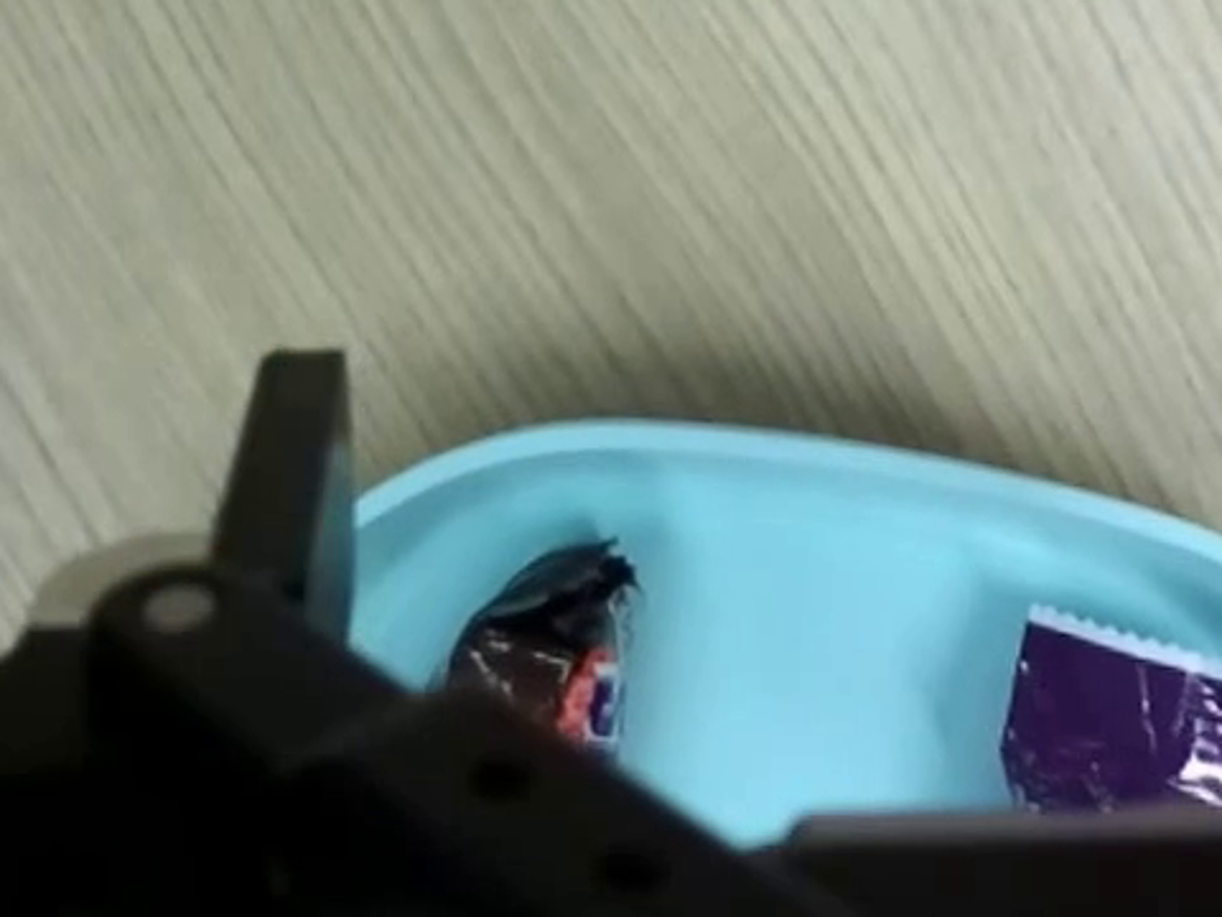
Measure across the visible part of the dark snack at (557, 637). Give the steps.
Physical span ~ 2.3 cm
Endpoints: (466, 623), (620, 647)
Apparent span = sqrt((620 - 466)**2 + (647 - 623)**2) = 156 px
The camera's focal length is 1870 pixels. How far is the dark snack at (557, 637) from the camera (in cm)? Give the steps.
Depth = focal length * physical span / apparent span = 1870 * 2.3 / 156 = 27.6 cm
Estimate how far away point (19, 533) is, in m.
0.293
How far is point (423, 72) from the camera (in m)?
0.280
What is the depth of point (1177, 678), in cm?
27.4
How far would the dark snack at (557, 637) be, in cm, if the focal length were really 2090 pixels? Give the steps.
Depth = focal length * physical span / apparent span = 2090 * 2.3 / 156 = 30.8 cm
